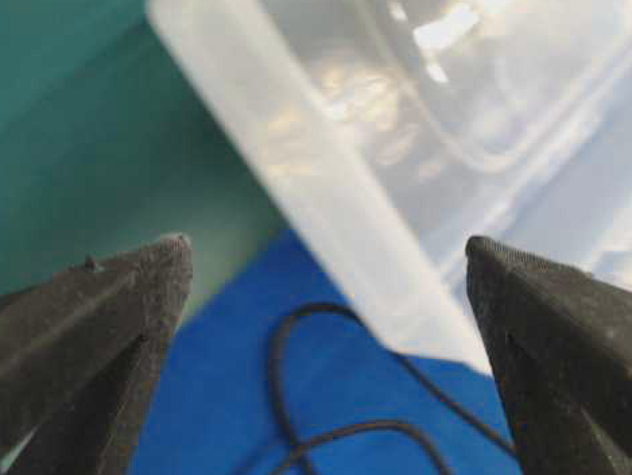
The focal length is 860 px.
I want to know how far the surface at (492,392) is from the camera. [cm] 35.5 cm
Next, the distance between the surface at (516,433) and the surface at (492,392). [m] 0.226 m
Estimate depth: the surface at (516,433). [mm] 135 mm
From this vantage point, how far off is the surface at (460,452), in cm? 34.1 cm
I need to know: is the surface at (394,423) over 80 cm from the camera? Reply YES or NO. NO
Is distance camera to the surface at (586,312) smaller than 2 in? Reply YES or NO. NO
